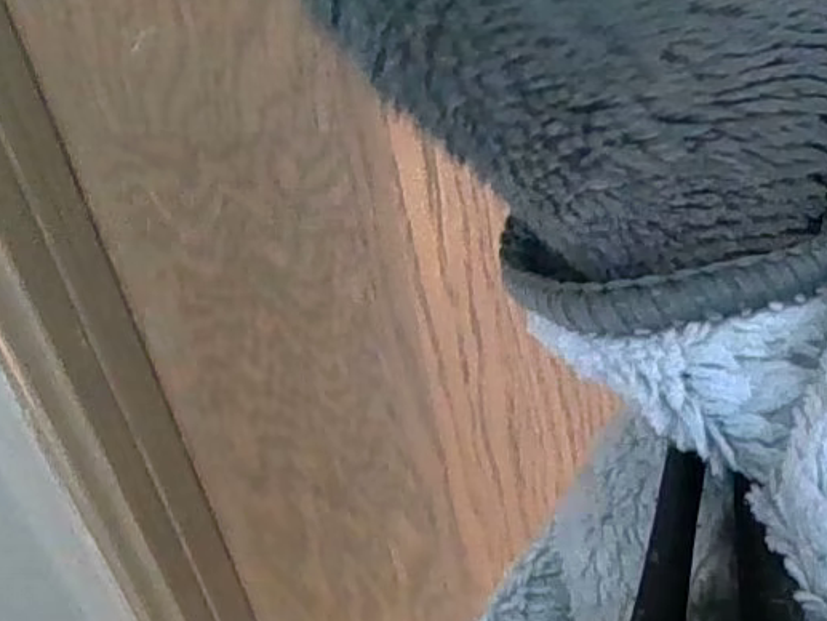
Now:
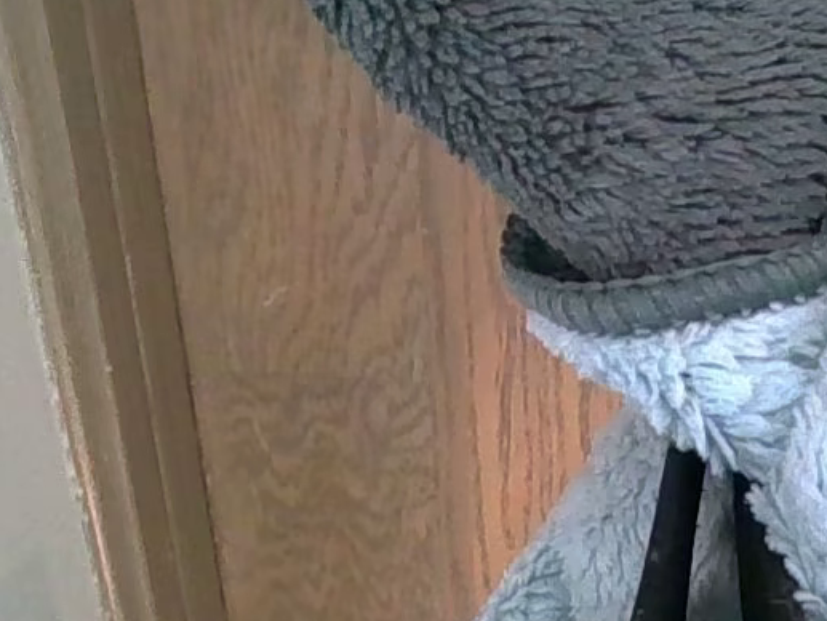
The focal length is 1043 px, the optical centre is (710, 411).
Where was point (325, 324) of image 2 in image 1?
[206, 70]
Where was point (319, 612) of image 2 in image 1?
[261, 386]
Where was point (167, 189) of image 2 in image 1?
out of view
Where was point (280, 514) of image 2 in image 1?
[199, 288]
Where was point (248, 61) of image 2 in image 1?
out of view
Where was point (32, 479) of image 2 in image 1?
out of view
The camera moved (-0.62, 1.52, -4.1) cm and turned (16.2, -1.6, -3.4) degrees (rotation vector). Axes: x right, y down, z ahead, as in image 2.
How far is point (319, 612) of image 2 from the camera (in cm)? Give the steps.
Same point in image 1: (261, 386)
Lens distortion: small
Corrected for the turn = (261, 386) rotated by (-16.2, 1.6, 3.4) degrees = (276, 659)
Shift in y = 659 - 612 = 47 px
Pixels from centre = 659 - 411 = 248 px
Depth = (focal length × move down - pixels from centre × move ahead) / shift = (1043 × 1.52 - 248 × (-4.1)) / 47 = (1585.36 - (-1016.8)) / 47 = 2602.16 / 47 = 55.4 cm
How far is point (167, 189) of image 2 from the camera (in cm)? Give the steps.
Same point in image 1: out of view, so can't triangulate
Depth ≈ 46.8 cm
